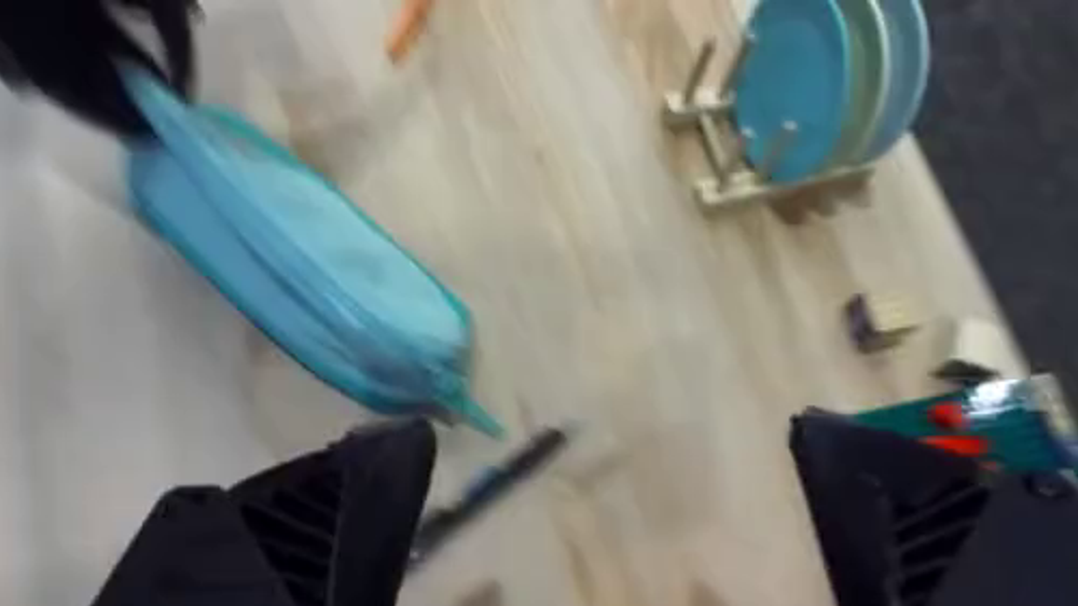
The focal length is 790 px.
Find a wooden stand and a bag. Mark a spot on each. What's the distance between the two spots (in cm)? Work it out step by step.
Wooden stand: pixel (697, 108), depth ≈ 51.4 cm
Bag: pixel (270, 233), depth ≈ 36.5 cm
Offset across the image ≈ 24.0 cm
Depth offset = 51.4 - 36.5 = 14.9 cm
Total distance = sqrt(offset across the image^2 + depth offset^2) = sqrt(24.0^2 + 14.9^2) = 28.2 cm
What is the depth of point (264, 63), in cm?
49.9
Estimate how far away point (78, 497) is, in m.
0.40
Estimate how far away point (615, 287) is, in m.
0.48
